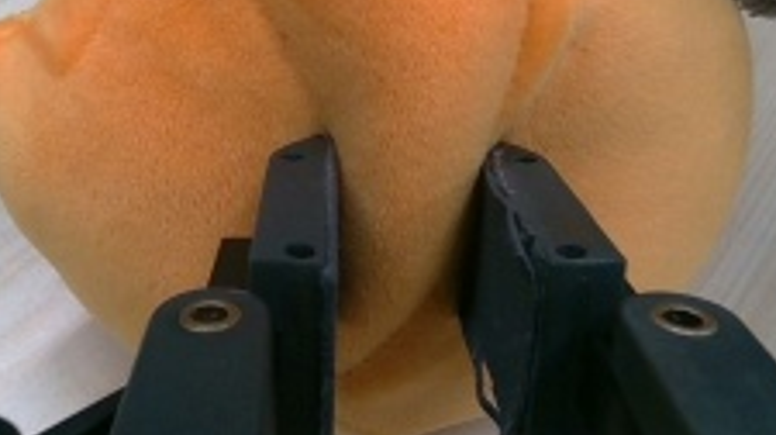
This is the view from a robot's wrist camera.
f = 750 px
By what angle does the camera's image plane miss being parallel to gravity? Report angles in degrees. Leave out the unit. 51
